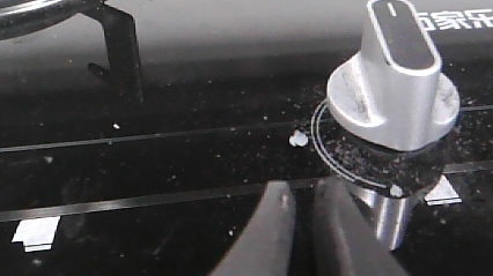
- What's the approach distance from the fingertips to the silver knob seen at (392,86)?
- 5 cm
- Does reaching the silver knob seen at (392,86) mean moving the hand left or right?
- Right
